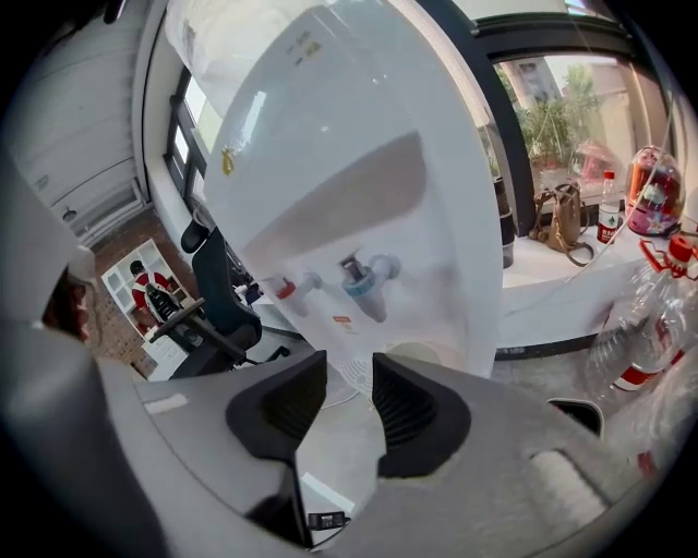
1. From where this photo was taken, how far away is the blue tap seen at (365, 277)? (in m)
0.112m
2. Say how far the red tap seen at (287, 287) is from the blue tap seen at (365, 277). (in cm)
10.8cm
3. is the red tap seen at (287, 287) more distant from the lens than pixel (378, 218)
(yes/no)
yes
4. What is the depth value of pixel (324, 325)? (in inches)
10.8in
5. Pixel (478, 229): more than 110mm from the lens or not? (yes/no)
no
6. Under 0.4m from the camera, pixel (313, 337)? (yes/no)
yes
